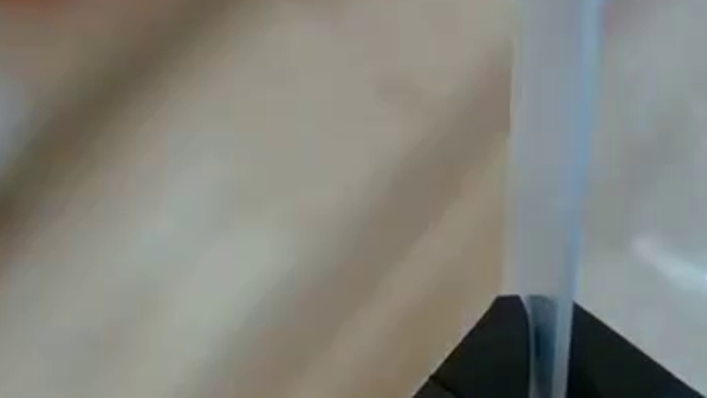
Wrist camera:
the point at (555, 208) z-depth: 305 mm
the point at (458, 334) observed depth: 297 mm
camera depth of the point at (177, 143): 308 mm
Euclidean distance the point at (342, 55) to the point at (177, 143): 83 mm
measured distance the point at (133, 106) to the point at (116, 59): 22 mm
measured depth of the point at (685, 108): 312 mm
depth at the point at (116, 59): 313 mm
the point at (133, 106) depth (from camera): 310 mm
